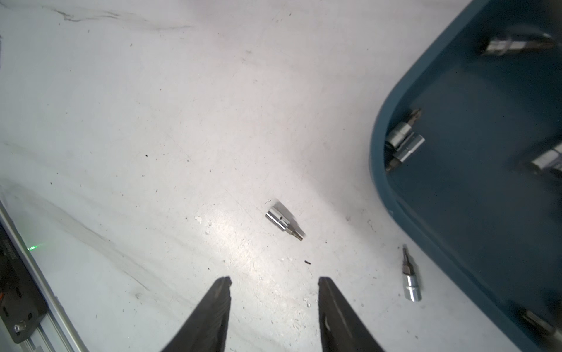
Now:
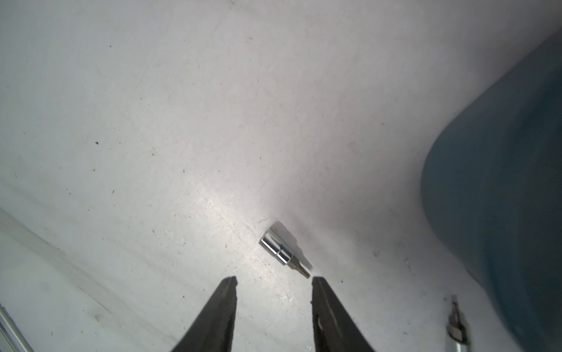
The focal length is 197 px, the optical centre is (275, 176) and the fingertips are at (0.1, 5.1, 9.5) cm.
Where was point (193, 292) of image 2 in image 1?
[215, 263]
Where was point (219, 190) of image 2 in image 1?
[235, 182]
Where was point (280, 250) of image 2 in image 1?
[281, 220]
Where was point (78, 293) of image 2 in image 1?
[122, 276]
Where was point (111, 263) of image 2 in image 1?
[152, 248]
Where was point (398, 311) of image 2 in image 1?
[368, 261]
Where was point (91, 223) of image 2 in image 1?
[137, 217]
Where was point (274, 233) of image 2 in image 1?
[276, 210]
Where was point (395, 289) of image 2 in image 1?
[364, 243]
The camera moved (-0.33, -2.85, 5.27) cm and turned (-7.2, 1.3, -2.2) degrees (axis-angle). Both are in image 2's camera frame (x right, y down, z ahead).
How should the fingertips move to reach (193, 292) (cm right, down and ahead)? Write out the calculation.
Same point in image 1: (215, 263)
Lens distortion: small
With the camera's turn undone = (215, 263) rotated by (7.2, -1.3, 2.2) degrees = (210, 233)
Disparity in y = 233 - 292 = -59 px
Pixels from centre = 233 - 176 = 57 px
Depth = (focal length * move down - pixels from centre * move ahead) / disparity = (197 * (-2.85) - 57 * 5.27) / (-59) = (-561.45 - 300.39) / (-59) = -861.84 / (-59) = 14.6 cm
Right of the camera ≈ -6.1 cm
Down from the camera ≈ 8.0 cm
From the fingertips = (right, down, depth) - fingertips = (-6.1, 8.0, 14.6) - (0.1, 5.1, 9.5) = (-6.2, 2.9, 5.1) cm
Between the fingers? no
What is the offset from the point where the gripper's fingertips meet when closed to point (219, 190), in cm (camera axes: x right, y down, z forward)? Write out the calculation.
Same point in image 1: (235, 182)
Lens distortion: small
With the camera's turn undone = (235, 182) rotated by (7.2, -1.3, 2.2) degrees = (230, 156)
Disparity in y = 156 - 190 = -34 px
Pixels from centre = 156 - 176 = -20 px
Depth = (focal length * move down - pixels from centre * move ahead) / disparity = (197 * (-2.85) - (-20) * 5.27) / (-34) = (-561.45 - (-105.4)) / (-34) = -456.05 / (-34) = 13.4 cm
Right of the camera = (x - centre x) * depth / focal length = (219 - 275) * 13.4 / 197 = -3.8 cm
Down from the camera = (y - centre y) * depth / focal length = (190 - 176) * 13.4 / 197 = 1.0 cm
From the fingertips = (right, down, depth) - fingertips = (-3.8, 1.0, 13.4) - (0.1, 5.1, 9.5) = (-3.9, -4.1, 3.9) cm
Between the fingers? no
